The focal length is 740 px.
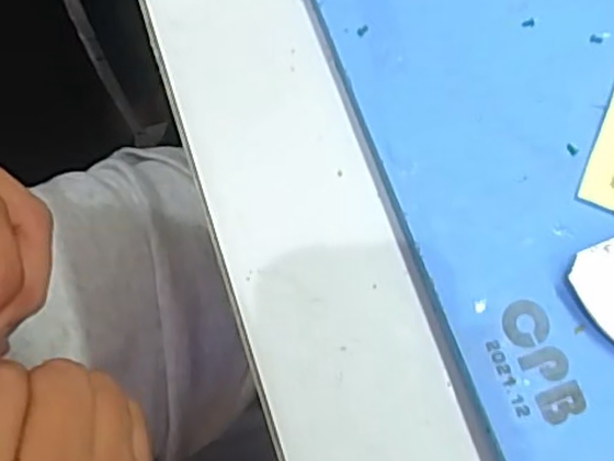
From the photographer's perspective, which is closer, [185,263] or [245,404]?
[185,263]

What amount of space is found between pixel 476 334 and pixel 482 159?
58mm

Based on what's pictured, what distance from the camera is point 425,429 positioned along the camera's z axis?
22.0 cm

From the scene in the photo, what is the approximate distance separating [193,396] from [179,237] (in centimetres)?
9.7

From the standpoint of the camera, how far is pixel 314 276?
0.233m

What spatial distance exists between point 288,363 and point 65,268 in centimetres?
21.3

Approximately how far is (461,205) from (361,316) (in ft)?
0.154

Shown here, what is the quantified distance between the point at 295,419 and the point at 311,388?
0.42 inches

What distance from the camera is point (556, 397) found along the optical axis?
0.703 feet

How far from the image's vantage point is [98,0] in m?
0.710

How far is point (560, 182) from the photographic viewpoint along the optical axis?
23.7 centimetres

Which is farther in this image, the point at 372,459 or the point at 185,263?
the point at 185,263

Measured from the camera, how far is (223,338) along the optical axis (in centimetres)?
43.7

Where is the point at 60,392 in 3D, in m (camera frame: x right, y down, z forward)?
(-0.083, 0.055, 0.253)

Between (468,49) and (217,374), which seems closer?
(468,49)

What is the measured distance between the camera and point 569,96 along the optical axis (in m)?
0.246

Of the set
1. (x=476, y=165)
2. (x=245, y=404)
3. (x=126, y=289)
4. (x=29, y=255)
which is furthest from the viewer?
(x=245, y=404)

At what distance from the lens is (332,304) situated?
0.231 metres

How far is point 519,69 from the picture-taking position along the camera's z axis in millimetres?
250

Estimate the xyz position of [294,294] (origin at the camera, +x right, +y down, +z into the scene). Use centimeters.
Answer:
(-0.4, 2.0, 23.1)

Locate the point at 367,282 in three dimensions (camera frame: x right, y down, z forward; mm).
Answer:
(19, 17, 233)

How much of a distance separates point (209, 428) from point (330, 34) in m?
0.300

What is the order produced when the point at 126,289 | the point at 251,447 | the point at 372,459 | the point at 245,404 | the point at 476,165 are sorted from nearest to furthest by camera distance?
the point at 372,459 < the point at 476,165 < the point at 126,289 < the point at 245,404 < the point at 251,447
